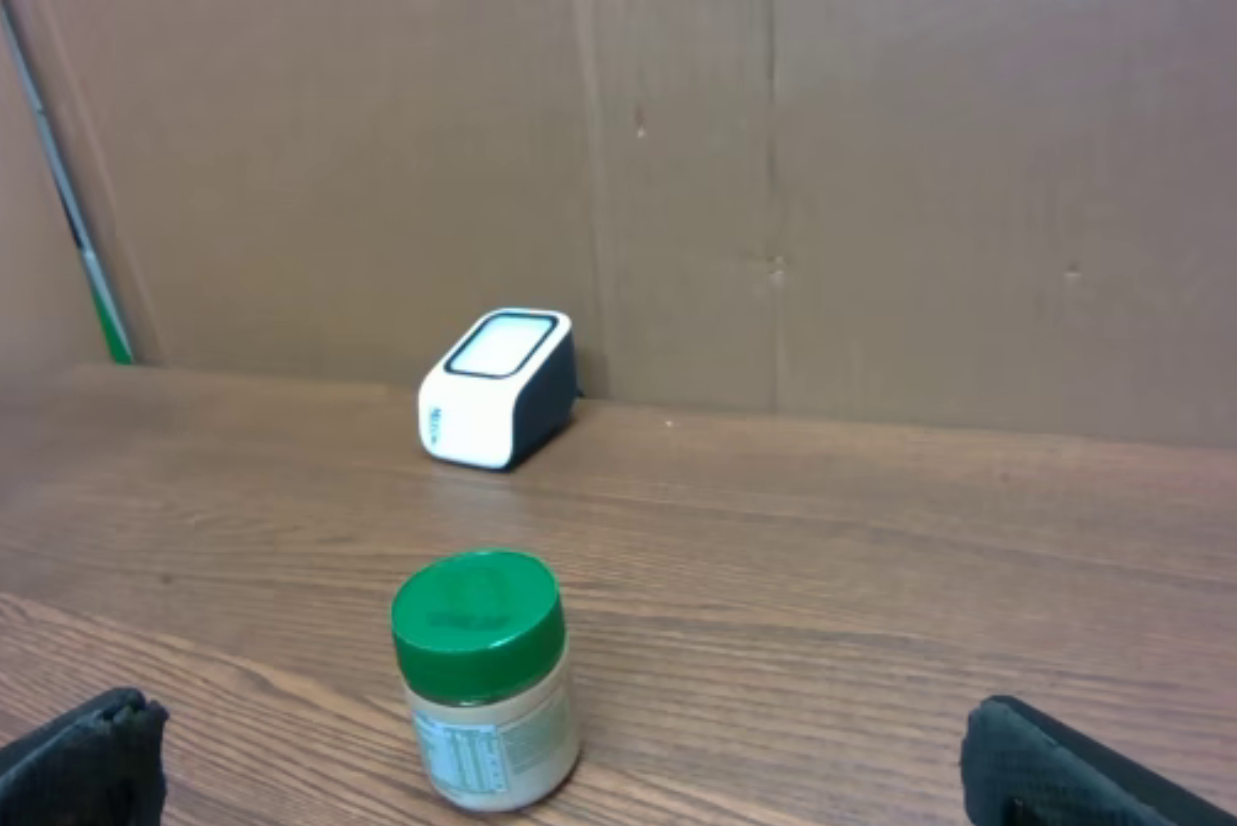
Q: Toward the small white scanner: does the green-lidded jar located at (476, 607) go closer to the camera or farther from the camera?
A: farther
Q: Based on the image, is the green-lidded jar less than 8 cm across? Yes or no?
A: yes
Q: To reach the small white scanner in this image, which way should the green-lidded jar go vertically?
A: up
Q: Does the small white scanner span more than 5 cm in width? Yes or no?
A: yes
